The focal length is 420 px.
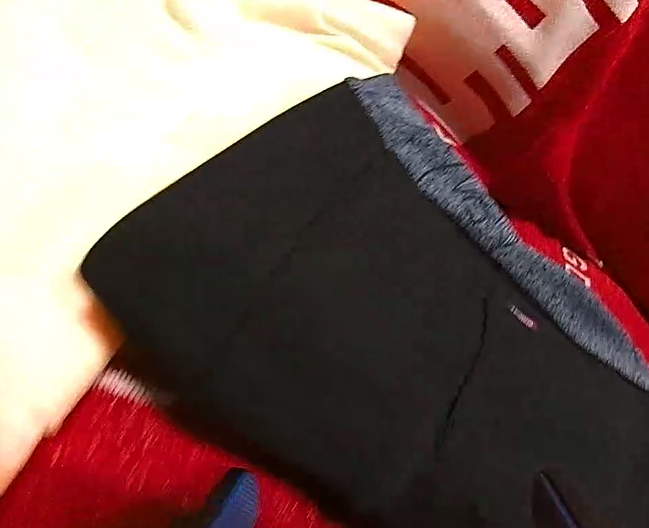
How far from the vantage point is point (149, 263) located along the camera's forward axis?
0.322 feet

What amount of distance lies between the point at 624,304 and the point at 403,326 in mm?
344

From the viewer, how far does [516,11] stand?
0.908 feet

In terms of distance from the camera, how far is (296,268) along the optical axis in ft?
0.426

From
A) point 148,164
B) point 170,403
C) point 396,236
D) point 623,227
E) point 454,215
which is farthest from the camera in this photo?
point 623,227

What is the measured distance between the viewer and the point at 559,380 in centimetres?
18.8

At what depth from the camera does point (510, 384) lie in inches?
6.54

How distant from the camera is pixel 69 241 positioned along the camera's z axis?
118mm

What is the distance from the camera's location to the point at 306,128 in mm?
164

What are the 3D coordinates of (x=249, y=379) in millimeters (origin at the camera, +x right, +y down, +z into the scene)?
(-20, 28, 104)

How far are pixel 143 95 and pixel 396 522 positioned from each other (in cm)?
19.1

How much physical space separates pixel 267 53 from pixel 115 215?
5.32 inches

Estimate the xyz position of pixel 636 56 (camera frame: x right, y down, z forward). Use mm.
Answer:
(258, -208, 270)

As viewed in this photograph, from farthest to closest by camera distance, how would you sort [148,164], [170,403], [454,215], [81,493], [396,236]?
[454,215]
[396,236]
[148,164]
[170,403]
[81,493]

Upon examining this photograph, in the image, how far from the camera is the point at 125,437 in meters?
0.103

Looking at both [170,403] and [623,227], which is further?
[623,227]

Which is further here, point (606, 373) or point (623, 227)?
point (623, 227)

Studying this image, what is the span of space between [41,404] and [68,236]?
0.052 meters

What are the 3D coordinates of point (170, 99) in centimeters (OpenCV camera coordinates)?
(-6.8, -7.4, 16.8)

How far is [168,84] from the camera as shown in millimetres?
172

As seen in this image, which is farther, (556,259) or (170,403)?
(556,259)

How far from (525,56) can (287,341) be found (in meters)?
0.317

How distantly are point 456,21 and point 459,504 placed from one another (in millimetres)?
336
